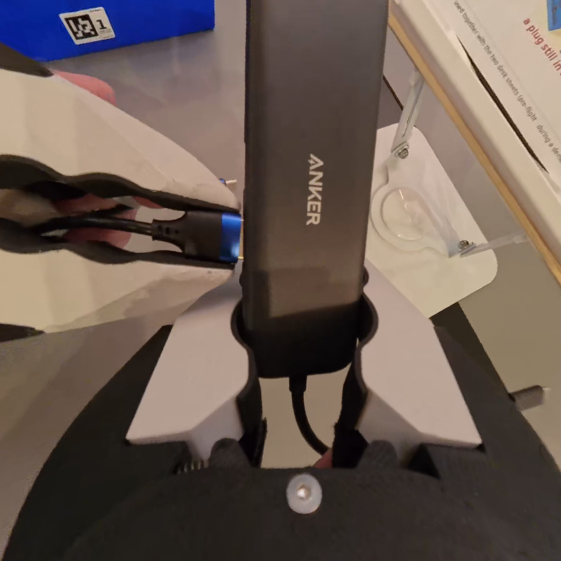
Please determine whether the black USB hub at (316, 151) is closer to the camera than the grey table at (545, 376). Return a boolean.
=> true
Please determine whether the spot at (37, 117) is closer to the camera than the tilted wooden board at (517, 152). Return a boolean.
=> true
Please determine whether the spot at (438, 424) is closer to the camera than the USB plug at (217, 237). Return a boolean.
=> true
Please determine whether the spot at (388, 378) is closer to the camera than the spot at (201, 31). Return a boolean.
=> true
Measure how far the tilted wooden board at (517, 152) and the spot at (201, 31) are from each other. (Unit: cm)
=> 38.5
